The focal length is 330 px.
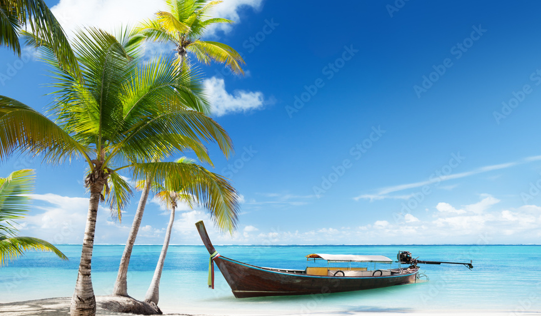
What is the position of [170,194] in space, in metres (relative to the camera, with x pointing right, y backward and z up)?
(-3.67, -12.38, -1.33)

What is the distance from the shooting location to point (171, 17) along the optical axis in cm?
1037

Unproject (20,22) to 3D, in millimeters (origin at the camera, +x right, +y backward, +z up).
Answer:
(-3318, -4509, 1798)

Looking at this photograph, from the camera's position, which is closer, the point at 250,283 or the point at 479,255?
the point at 250,283

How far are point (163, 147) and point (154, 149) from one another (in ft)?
0.68

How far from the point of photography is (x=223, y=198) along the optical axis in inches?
272

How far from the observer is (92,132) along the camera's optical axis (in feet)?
22.4

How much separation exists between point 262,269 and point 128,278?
18.7 metres

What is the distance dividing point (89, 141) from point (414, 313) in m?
11.5

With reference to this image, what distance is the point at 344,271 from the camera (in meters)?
18.2

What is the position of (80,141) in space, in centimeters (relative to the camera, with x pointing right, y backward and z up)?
(-395, -707, 35)

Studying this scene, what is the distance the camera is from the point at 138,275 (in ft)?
101

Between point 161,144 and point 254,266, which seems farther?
point 254,266

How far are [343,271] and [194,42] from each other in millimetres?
13231

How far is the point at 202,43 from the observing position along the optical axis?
11.8 m

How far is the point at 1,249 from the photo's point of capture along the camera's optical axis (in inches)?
278

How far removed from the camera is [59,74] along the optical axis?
21.7 ft

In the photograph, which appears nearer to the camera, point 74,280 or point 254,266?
point 254,266

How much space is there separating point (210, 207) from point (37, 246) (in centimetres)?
397

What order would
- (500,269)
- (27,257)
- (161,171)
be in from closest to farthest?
(161,171) → (500,269) → (27,257)

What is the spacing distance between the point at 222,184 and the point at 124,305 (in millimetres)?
5098

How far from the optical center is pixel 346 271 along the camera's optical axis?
18.0m

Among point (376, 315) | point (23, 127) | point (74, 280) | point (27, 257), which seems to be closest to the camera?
point (23, 127)
